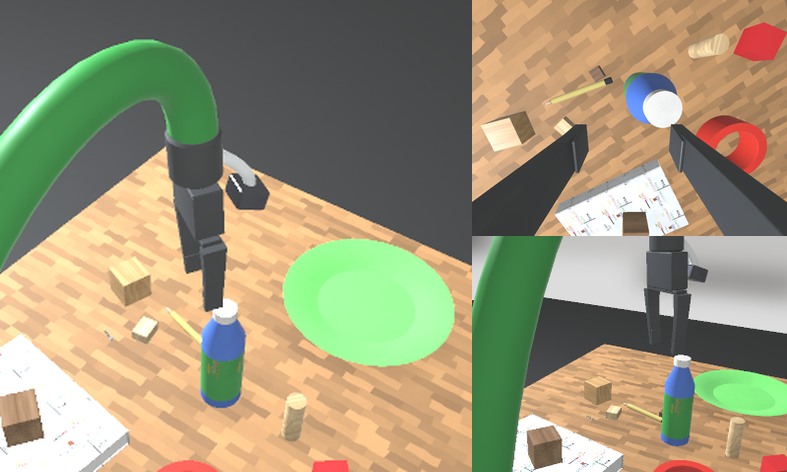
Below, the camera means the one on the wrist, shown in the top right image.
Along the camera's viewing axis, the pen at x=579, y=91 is 28.1 cm out.
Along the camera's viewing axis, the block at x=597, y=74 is 26.7 cm out.
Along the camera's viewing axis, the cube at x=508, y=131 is 25.7 cm out.
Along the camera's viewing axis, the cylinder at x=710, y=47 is 21.6 cm out.
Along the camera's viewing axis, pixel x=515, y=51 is 26.9 cm out.
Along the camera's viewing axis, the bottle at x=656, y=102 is 13.3 cm out.
